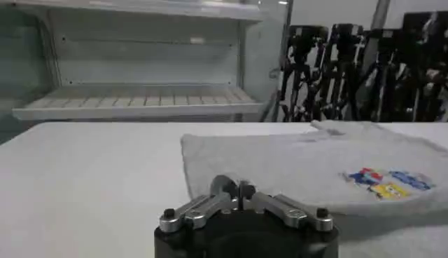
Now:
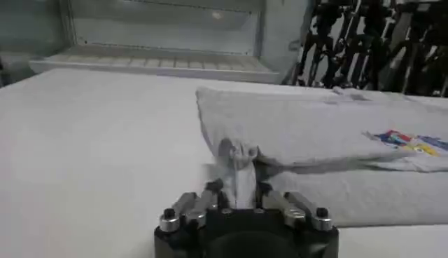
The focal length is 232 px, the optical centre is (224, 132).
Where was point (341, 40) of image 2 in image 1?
[316, 69]
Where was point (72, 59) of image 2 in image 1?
[57, 104]
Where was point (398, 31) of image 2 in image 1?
[368, 54]
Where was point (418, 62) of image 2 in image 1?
[390, 81]
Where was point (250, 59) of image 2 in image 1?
[233, 89]
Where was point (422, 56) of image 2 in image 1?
[393, 76]
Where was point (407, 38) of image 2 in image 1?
[377, 61]
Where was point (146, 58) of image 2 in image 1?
[131, 96]
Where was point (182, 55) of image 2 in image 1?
[167, 90]
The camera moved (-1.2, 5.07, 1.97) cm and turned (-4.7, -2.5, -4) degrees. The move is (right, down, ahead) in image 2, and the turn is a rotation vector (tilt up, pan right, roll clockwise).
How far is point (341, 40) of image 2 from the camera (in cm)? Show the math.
In image 1: (316, 69)
Lens distortion: small
Corrected for the turn = (316, 69) rotated by (4.7, 2.5, 4) degrees = (336, 54)
Parallax in y = 54 - 40 = 14 px
Pixels from centre = 54 - 132 = -78 px
Depth = (focal length * move down - pixels from centre * move ahead) / parallax = (232 * 5.07 - (-78) * 1.97) / 14 = (1176.24 - (-153.66)) / 14 = 1329.9 / 14 = 95.0 cm
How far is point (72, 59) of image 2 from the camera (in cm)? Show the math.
In image 1: (57, 104)
Lens distortion: small
Corrected for the turn = (57, 104) rotated by (4.7, 2.5, 4) degrees = (72, 74)
Parallax in y = 74 - 59 = 15 px
Pixels from centre = 74 - 132 = -58 px
Depth = (focal length * move down - pixels from centre * move ahead) / parallax = (232 * 5.07 - (-58) * 1.97) / 15 = (1176.24 - (-114.26)) / 15 = 1290.5 / 15 = 86.0 cm
